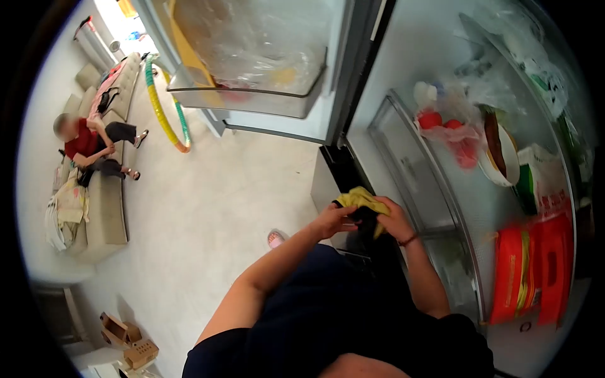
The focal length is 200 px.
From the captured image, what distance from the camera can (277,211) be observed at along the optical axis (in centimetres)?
144.1

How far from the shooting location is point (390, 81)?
361 mm

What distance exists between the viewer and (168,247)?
1.253m

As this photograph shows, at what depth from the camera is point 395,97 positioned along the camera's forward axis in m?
0.391

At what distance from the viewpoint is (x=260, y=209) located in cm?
141.4

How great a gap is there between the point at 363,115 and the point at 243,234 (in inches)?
47.38

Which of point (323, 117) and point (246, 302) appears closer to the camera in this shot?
point (246, 302)

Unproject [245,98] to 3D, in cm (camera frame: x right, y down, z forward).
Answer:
(-10.5, -14.6, 27.5)

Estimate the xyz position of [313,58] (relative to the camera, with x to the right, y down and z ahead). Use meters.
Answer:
(0.003, -0.176, 0.218)

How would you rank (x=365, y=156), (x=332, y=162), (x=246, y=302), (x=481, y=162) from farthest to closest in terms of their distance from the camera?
(x=332, y=162)
(x=365, y=156)
(x=481, y=162)
(x=246, y=302)

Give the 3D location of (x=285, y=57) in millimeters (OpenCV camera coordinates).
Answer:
(-34, -174, 212)

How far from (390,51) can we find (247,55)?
0.266m

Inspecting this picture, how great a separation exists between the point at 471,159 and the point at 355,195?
12.06 inches

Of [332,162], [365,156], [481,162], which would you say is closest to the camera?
[481,162]

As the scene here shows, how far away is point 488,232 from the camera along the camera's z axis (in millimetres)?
321

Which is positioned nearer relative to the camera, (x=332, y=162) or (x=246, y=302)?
(x=246, y=302)

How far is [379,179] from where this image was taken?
0.569m

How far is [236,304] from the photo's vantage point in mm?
250

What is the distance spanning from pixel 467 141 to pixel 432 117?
0.092m

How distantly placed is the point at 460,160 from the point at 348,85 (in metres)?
0.287

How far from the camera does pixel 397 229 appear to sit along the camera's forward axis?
413 mm

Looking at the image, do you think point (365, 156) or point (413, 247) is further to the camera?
point (365, 156)

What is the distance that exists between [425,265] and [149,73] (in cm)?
148.6
